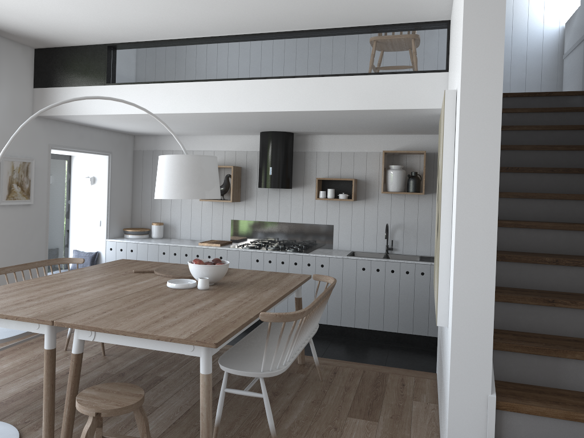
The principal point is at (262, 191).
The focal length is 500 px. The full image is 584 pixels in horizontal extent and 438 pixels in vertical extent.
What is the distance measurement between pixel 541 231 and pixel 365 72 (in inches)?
73.6

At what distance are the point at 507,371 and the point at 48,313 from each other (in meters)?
2.44

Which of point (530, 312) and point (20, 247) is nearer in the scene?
point (530, 312)

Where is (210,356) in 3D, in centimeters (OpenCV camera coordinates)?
(-25, 80, 247)

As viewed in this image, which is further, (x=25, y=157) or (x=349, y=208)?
(x=349, y=208)

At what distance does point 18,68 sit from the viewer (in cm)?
502

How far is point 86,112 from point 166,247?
1990mm

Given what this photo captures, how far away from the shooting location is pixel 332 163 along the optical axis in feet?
20.2

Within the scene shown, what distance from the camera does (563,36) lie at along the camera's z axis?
539 centimetres

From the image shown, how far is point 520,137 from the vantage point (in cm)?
421

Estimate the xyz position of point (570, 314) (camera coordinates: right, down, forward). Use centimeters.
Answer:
(162, 64, 265)

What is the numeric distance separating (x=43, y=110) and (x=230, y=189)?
3753 mm

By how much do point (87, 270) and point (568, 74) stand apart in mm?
5048

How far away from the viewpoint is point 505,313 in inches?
108

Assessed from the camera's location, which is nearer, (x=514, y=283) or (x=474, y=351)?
(x=474, y=351)

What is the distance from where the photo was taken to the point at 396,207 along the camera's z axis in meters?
5.93

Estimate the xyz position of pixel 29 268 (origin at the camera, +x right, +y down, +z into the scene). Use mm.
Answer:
(-1897, 622, 4107)

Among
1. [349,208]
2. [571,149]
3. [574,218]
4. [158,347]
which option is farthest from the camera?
[349,208]

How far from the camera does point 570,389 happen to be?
7.91 ft

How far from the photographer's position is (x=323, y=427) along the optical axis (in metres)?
3.14

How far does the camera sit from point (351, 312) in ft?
18.1

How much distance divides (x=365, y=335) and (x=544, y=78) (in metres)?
3.39

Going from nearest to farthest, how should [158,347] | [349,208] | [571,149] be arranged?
[158,347]
[571,149]
[349,208]
